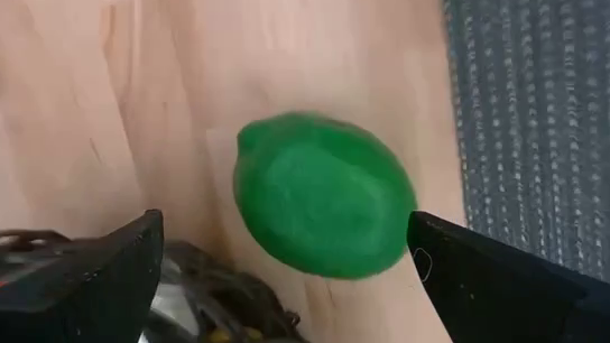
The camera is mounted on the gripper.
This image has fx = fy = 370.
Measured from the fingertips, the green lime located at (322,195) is 34 mm away.
